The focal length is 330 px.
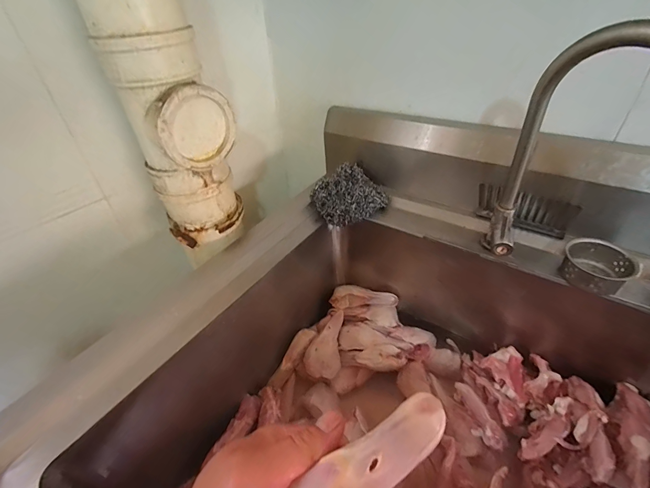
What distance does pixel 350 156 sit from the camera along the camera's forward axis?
631 mm

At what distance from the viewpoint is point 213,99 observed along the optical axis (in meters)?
0.416

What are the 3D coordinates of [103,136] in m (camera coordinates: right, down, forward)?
(-0.332, -0.161, 0.492)

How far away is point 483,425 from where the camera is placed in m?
0.487

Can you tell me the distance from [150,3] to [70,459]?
1.556 ft

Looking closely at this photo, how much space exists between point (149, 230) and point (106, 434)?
346mm

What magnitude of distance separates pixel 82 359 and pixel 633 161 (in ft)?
2.253

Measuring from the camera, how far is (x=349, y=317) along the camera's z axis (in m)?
0.654

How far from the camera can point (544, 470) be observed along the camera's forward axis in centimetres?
43.9

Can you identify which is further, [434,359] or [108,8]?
[434,359]

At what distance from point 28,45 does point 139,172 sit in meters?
0.197

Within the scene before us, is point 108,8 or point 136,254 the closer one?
point 108,8

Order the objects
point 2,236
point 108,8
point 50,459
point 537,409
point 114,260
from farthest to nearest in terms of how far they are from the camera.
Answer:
point 114,260 → point 537,409 → point 2,236 → point 108,8 → point 50,459

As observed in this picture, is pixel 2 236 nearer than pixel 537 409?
Yes

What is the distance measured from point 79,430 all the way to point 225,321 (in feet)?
0.579

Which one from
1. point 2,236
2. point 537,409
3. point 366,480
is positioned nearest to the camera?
point 366,480

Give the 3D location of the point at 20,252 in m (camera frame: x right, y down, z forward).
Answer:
(-0.435, 0.012, 0.469)

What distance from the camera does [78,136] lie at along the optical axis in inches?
18.69

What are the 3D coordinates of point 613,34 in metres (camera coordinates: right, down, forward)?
(0.235, -0.170, 0.267)

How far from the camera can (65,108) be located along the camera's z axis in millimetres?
453

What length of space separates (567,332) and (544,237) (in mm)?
163

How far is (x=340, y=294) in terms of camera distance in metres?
0.656

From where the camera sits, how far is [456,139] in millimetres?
593
